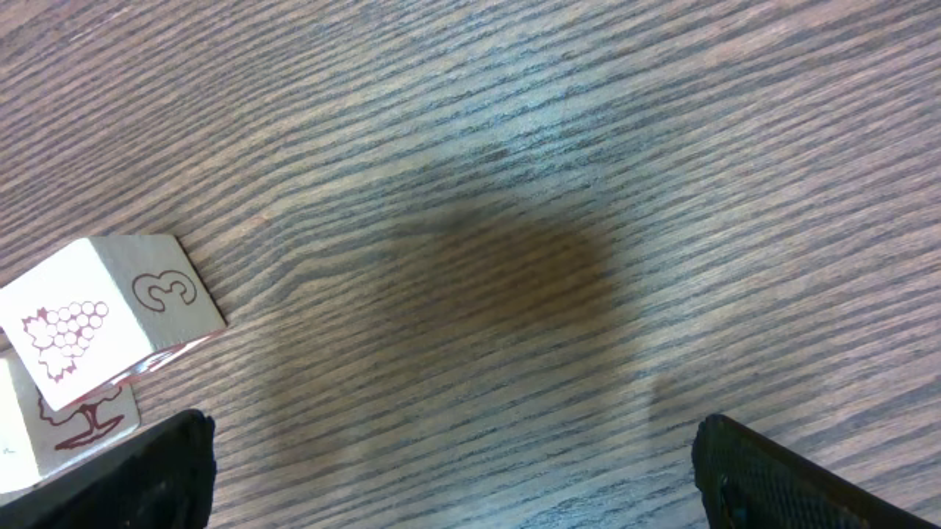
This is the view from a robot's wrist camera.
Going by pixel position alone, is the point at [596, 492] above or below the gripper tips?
below

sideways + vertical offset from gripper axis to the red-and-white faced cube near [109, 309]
left 8.1 centimeters, up 1.7 centimeters

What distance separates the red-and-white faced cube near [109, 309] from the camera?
~10.7 centimeters

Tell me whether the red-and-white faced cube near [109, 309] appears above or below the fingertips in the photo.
above

